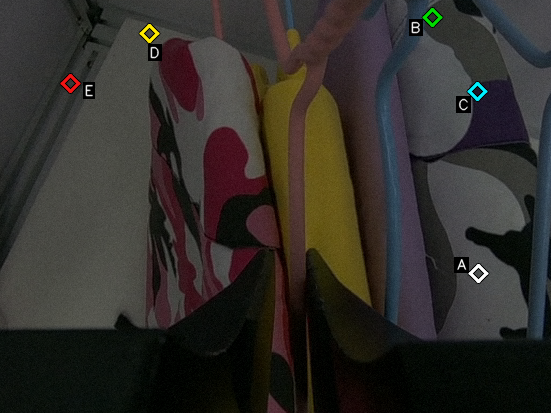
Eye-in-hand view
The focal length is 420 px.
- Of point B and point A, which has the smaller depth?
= point A
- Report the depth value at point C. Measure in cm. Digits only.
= 23.0
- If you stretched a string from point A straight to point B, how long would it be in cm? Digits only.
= 15.6
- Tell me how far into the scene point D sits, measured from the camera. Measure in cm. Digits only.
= 52.3
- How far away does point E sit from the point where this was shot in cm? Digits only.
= 51.9
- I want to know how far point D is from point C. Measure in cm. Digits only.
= 42.6
